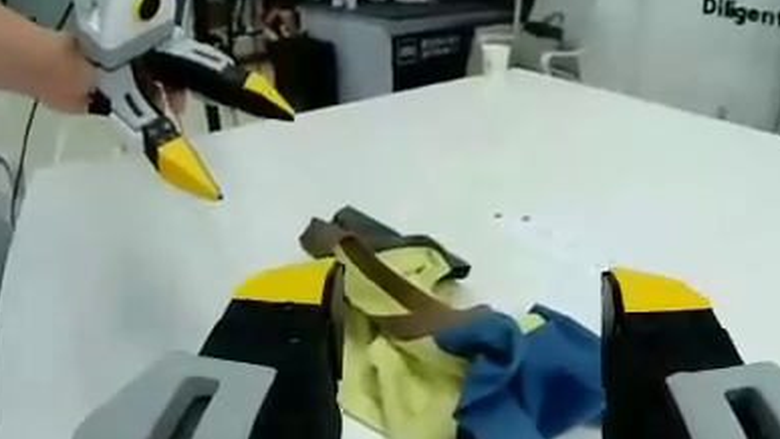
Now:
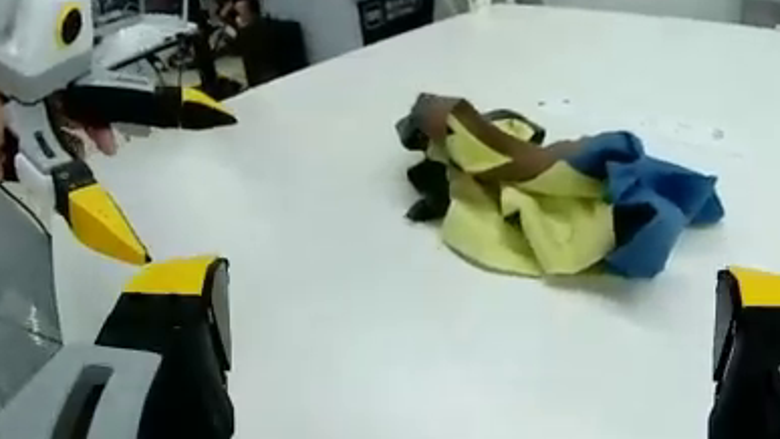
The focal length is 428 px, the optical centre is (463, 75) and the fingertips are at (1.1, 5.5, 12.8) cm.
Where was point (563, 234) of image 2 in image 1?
[420, 403]
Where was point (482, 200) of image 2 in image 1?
[363, 336]
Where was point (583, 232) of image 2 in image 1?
[440, 410]
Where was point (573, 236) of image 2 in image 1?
[428, 410]
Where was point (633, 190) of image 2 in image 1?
[496, 395]
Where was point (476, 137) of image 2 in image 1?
[365, 274]
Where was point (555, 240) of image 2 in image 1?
[408, 407]
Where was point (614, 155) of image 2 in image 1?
[484, 348]
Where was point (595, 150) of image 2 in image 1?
[465, 336]
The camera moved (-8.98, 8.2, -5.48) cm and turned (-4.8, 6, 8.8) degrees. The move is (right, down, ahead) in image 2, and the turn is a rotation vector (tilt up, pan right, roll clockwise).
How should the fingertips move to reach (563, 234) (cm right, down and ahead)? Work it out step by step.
In image 1: (420, 403)
Lens distortion: noticeable, but triangulation still works here
Corrected for the turn = (420, 403) rotated by (4.8, -6, -8.8) degrees = (424, 358)
Parallax in x = 424 − 563 = -139 px
Pixels from centre = 424 − 463 = -39 px
Depth = (focal length × move right − pixels from centre × move ahead) / parallax = (428 × (-8.98) − (-39) × (-5.48)) / (-139) = (-3843.44 − 213.72) / (-139) = -4057.16 / (-139) = 29.2 cm
Right of the camera ≈ 7.3 cm
Down from the camera ≈ 11.6 cm
From the fingertips = (right, down, depth) − fingertips = (7.3, 11.6, 29.2) − (1.1, 5.5, 12.8) = (6.2, 6.1, 16.4) cm
If I closed now, would that point be between the fingertips? no
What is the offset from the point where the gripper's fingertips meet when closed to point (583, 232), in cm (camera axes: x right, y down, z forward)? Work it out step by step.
In image 1: (440, 410)
Lens distortion: noticeable, but triangulation still works here
Corrected for the turn = (440, 410) rotated by (4.8, -6, -8.8) degrees = (444, 360)
Parallax in x = 444 − 583 = -139 px
Pixels from centre = 444 − 463 = -19 px
Depth = (focal length × move right − pixels from centre × move ahead) / parallax = (428 × (-8.98) − (-19) × (-5.48)) / (-139) = (-3843.44 − 104.12) / (-139) = -3947.56 / (-139) = 28.4 cm
Right of the camera ≈ 8.6 cm
Down from the camera ≈ 11.2 cm
From the fingertips = (right, down, depth) − fingertips = (8.6, 11.2, 28.4) − (1.1, 5.5, 12.8) = (7.5, 5.7, 15.6) cm
If I closed now, would that point be between the fingertips? no
